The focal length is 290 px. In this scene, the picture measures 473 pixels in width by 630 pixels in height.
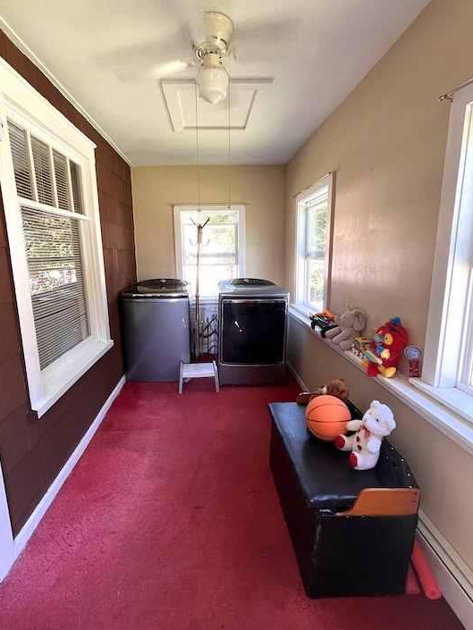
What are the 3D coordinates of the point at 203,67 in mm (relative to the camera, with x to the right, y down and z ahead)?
(-170, -1232, 1399)

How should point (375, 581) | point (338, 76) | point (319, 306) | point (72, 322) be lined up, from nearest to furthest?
1. point (375, 581)
2. point (338, 76)
3. point (72, 322)
4. point (319, 306)

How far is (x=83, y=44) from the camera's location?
1.38m

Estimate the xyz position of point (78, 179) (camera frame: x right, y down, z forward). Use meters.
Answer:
(-1.24, -1.06, 2.14)

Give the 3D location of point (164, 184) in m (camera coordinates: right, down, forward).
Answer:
(-0.90, -1.61, 3.45)

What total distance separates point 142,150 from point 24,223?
1.84 metres

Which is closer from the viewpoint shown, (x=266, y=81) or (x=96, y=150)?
(x=266, y=81)

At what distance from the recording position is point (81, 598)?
1.14 metres

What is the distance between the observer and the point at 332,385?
1716 millimetres

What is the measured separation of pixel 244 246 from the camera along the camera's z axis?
371 cm

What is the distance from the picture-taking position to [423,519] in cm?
133

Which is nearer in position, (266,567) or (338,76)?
(266,567)

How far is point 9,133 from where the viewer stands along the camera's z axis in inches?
53.0

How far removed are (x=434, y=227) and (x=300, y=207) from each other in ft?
6.67

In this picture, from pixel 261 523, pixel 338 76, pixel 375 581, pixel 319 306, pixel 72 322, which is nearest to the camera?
pixel 375 581

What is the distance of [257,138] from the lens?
2.71 m

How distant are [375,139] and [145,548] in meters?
2.47

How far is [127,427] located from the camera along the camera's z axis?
225 cm

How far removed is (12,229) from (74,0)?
3.26ft

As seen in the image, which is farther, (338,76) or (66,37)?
(338,76)

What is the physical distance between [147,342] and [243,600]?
2.19 metres

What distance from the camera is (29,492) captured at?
1375 mm

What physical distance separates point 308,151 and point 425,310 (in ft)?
6.81
